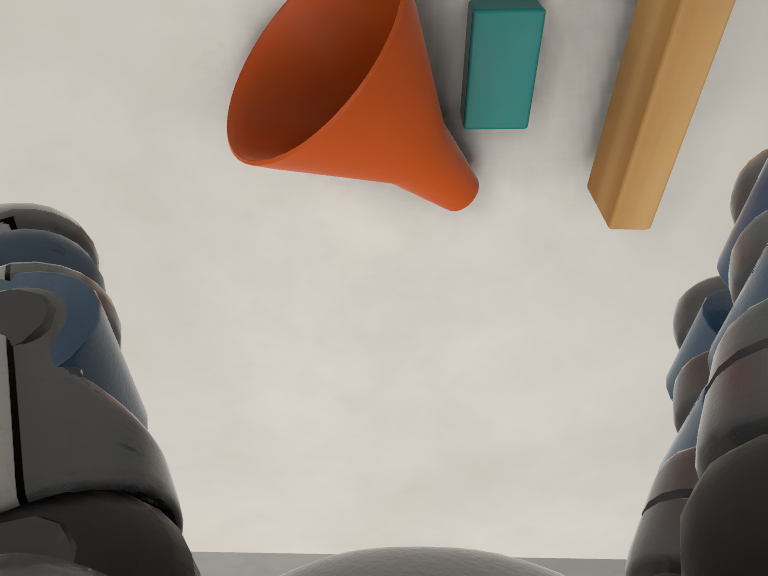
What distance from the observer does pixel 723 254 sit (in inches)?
3.90

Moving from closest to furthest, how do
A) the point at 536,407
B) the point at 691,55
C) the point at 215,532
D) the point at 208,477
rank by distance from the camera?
the point at 691,55
the point at 536,407
the point at 208,477
the point at 215,532

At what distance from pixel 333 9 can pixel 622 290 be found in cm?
27.0

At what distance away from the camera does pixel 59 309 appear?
0.257ft

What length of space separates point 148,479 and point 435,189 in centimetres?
25.8

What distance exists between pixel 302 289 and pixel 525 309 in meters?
0.165

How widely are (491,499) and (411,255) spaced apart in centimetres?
32.8

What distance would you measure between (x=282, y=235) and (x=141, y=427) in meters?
0.308

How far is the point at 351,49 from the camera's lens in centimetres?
29.2

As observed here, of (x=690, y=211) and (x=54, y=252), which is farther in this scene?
(x=690, y=211)

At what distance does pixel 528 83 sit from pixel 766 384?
259mm

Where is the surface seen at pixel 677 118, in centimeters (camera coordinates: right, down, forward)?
(13.2, -7.6, 25.2)

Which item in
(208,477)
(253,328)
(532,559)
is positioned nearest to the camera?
(253,328)

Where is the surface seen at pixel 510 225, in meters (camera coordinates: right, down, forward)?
(0.083, -0.041, 0.366)

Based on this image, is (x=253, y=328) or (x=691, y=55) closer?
(x=691, y=55)

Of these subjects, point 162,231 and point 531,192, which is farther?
point 162,231

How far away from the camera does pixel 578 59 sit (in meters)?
0.299

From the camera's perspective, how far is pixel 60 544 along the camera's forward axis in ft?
0.173

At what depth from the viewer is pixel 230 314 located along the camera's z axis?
1.379 ft

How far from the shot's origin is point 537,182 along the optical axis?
34.6 cm

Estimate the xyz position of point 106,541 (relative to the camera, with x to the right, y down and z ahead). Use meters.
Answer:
(-0.027, 0.025, 0.055)

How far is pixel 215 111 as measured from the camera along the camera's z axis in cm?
32.0

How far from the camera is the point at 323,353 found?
44.6cm
